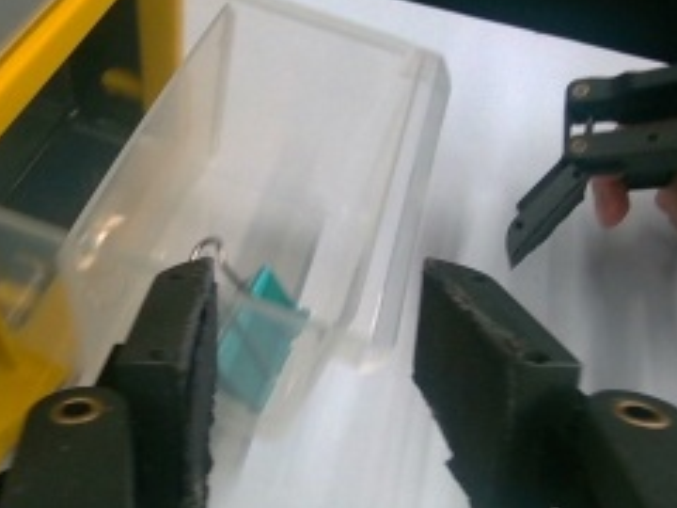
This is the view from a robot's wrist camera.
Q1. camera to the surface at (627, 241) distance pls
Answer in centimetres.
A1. About 32.3 cm

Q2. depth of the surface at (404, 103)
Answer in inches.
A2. About 7.9 in

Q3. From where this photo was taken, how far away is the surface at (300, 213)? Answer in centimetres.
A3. About 28.4 cm

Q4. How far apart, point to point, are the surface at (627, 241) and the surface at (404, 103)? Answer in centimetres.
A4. About 17.7 cm

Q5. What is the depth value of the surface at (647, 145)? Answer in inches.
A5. About 9.0 in

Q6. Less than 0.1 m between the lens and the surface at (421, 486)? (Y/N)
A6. N

